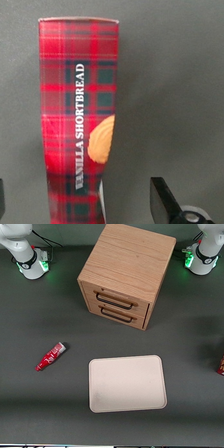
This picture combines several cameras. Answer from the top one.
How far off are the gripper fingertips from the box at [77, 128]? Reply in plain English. The Euclidean distance from the gripper fingertips to the box at [77, 128] is 4.3 cm.
